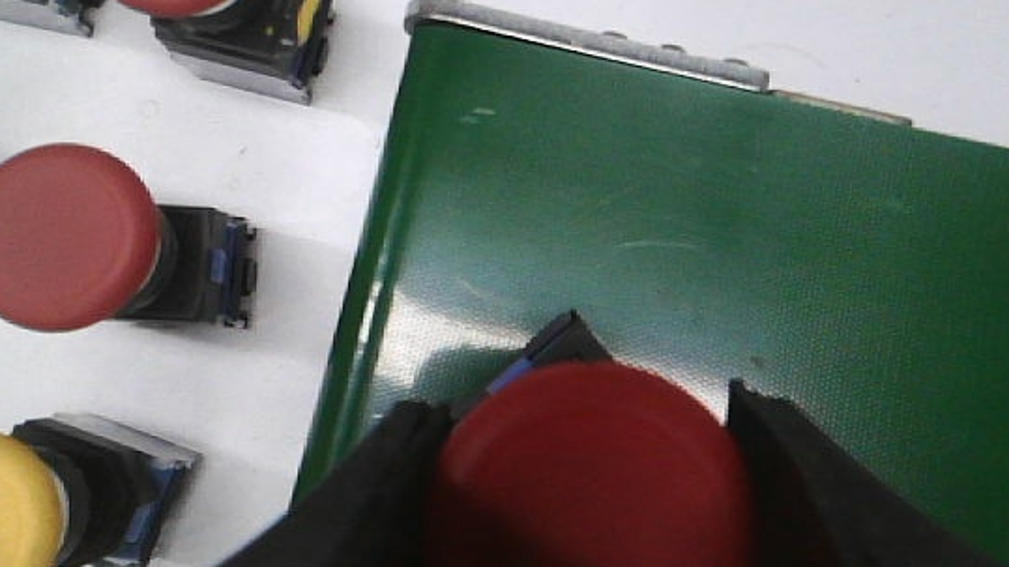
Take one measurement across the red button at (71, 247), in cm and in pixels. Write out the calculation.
Physical size ≈ 3.6 cm
Edge pixels: (71, 145), (71, 328)
Size in the image = 328 − 145 = 183 px
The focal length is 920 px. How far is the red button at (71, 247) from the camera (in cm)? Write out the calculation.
Depth = focal length × physical size / size in the image = 920 × 3.6 / 183 = 18.1 cm
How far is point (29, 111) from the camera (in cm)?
26.1
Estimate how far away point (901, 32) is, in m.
0.277
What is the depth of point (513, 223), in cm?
19.4
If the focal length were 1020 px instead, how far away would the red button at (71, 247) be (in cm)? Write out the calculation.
Depth = focal length × physical size / size in the image = 1020 × 3.6 / 183 = 20.1 cm
